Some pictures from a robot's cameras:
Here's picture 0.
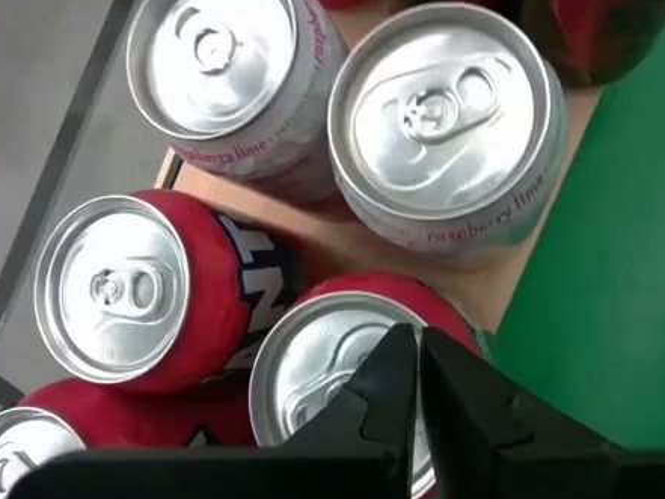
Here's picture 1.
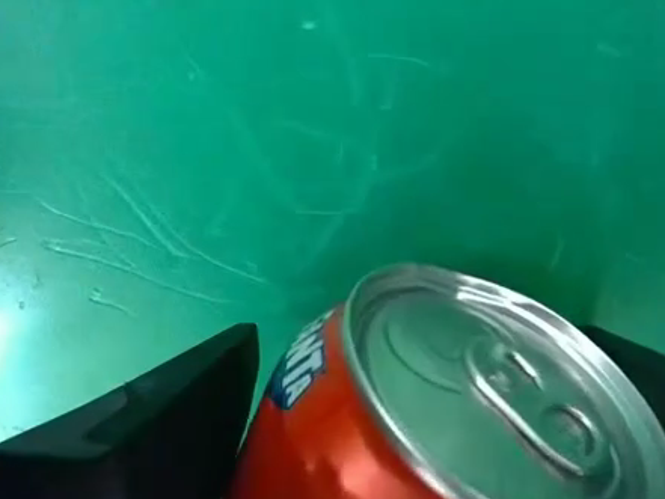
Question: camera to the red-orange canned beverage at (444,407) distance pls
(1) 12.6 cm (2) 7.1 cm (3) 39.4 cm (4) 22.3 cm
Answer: (2) 7.1 cm

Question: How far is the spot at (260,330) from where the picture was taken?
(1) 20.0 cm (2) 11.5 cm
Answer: (2) 11.5 cm

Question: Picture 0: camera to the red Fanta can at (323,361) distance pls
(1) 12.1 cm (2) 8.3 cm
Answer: (1) 12.1 cm

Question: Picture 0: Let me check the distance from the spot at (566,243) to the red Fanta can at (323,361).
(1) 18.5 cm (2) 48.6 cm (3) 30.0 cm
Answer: (1) 18.5 cm

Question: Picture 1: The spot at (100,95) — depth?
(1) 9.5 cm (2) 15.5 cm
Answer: (1) 9.5 cm

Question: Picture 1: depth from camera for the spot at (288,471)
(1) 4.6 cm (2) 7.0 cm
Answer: (2) 7.0 cm

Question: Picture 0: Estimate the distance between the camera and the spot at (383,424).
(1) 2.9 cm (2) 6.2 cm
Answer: (2) 6.2 cm

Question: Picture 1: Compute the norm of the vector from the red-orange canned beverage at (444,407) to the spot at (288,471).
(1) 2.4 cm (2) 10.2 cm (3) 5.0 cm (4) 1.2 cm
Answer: (1) 2.4 cm

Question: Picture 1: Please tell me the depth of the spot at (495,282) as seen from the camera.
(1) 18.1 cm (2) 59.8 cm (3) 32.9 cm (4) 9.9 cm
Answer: (4) 9.9 cm

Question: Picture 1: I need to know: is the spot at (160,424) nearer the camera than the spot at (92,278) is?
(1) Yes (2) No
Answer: (1) Yes

